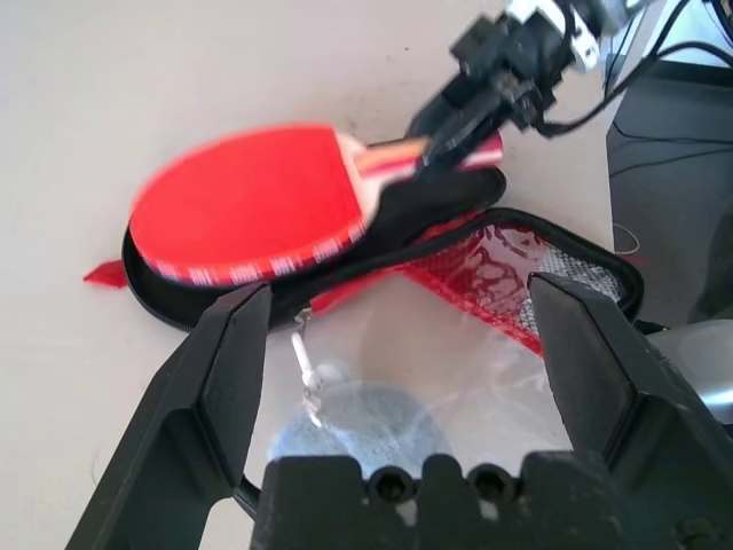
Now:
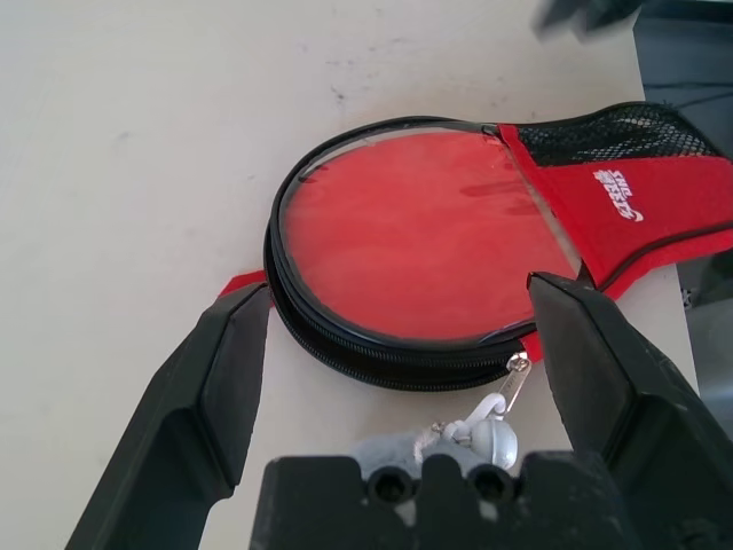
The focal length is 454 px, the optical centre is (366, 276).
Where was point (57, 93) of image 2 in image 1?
[96, 114]
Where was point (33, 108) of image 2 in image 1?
[75, 127]
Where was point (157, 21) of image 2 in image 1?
[187, 54]
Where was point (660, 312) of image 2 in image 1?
hidden
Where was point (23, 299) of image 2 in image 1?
[63, 293]
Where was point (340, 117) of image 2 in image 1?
hidden
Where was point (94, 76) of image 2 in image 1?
[129, 101]
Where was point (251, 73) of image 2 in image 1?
[270, 105]
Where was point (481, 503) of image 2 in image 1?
on the gripper
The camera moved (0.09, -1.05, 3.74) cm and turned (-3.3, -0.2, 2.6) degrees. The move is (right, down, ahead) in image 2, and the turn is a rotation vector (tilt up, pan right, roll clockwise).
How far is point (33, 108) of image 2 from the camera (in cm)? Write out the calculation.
In image 1: (75, 127)
Lens distortion: small
Corrected for the turn = (75, 127) rotated by (3.3, 0.2, -2.6) degrees = (64, 112)
Disparity in x = 64 - 33 = 31 px
Pixels from centre = 64 - 366 = -302 px
Depth = (focal length · move right - pixels from centre · move ahead) / disparity = (454 · 0.09 - (-302) · 3.74) / 31 = (40.86 - (-1129.48)) / 31 = 1170.34 / 31 = 37.8 cm
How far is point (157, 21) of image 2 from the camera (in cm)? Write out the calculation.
In image 1: (187, 54)
Lens distortion: small
Corrected for the turn = (187, 54) rotated by (3.3, 0.2, -2.6) degrees = (173, 30)
Disparity in x = 173 - 157 = 16 px
Pixels from centre = 173 - 366 = -193 px
Depth = (focal length · move right - pixels from centre · move ahead) / disparity = (454 · 0.09 - (-193) · 3.74) / 16 = (40.86 - (-721.82)) / 16 = 762.68 / 16 = 47.7 cm
